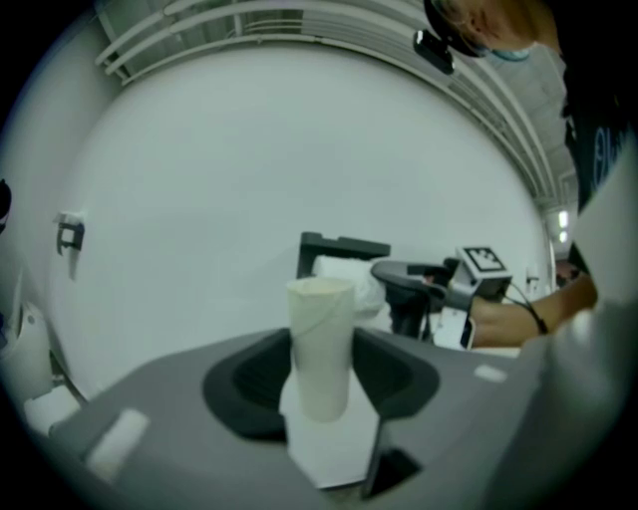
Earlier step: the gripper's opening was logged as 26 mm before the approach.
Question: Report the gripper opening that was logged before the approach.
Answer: 26 mm

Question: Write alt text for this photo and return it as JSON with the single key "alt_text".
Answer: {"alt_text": "Fisheye view of a pale cup-like object between black gripper fingers, with a white wall behind and a person in dark clothing at the right."}

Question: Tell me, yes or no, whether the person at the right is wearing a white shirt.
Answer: No, it's dark.

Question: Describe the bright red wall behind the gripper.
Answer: The wall is white, not red.

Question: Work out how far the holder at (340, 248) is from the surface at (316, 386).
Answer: distance from the holder at (340, 248) to the surface at (316, 386) is roughly 7.6 inches

